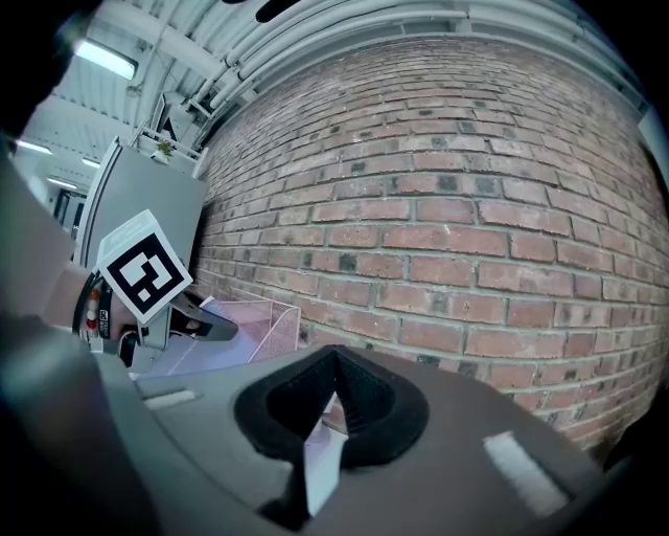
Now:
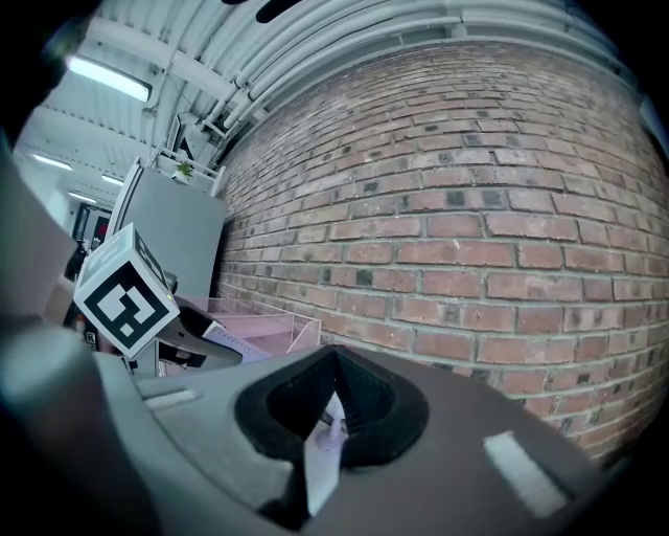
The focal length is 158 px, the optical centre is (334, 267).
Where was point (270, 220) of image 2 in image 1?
[251, 201]
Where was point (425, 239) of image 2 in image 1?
[414, 223]
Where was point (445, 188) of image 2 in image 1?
[437, 172]
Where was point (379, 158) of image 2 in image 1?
[369, 139]
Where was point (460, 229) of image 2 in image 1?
[451, 215]
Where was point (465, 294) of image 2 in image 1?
[455, 283]
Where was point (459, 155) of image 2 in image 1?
[453, 140]
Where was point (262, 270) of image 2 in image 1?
[241, 255]
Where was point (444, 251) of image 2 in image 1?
[434, 236]
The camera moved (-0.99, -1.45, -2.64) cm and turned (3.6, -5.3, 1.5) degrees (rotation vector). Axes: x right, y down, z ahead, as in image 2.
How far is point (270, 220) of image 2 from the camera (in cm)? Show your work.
Match in image 1: (251, 201)
Lens distortion: too large to triangulate
Estimated depth ≈ 60.3 cm
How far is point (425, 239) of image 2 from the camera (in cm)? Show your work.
Match in image 1: (414, 223)
Lens distortion: too large to triangulate
Estimated depth ≈ 29.4 cm
